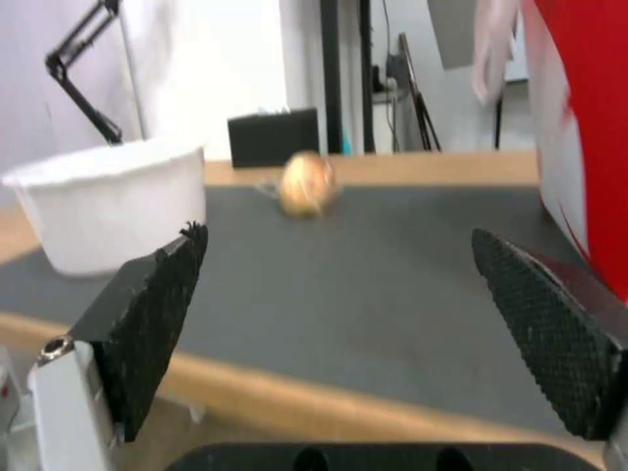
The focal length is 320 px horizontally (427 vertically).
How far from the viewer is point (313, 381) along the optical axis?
0.737 ft

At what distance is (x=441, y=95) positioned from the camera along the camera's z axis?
2.80 meters

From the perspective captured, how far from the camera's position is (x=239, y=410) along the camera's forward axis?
0.25 m

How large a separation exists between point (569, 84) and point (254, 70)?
80.2 cm

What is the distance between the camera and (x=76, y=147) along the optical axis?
1127 mm

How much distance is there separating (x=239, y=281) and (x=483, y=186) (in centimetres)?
39.5

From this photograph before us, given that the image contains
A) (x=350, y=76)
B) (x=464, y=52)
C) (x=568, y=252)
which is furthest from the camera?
(x=464, y=52)

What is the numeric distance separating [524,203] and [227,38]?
0.80 meters

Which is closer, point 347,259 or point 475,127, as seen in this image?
point 347,259

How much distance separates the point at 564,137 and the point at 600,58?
0.05 m

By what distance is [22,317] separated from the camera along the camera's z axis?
340 millimetres

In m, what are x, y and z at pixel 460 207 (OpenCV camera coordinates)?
(0.201, -0.026, 0.443)

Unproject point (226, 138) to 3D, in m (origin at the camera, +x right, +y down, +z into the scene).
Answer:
(-0.270, -0.216, 0.970)

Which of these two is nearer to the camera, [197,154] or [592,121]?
[592,121]

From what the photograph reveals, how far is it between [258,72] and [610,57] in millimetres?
817

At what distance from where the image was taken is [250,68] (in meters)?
0.89

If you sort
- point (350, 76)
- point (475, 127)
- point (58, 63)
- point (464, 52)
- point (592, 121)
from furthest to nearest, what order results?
1. point (475, 127)
2. point (464, 52)
3. point (350, 76)
4. point (58, 63)
5. point (592, 121)

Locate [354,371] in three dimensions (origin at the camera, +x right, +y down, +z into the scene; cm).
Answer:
(2.8, 7.4, 22.7)

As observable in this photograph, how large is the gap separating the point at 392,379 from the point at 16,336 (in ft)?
1.26

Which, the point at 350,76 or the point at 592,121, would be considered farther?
the point at 350,76

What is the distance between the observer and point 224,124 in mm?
962

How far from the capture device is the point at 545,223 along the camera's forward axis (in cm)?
37.2

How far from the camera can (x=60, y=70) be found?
85.5cm
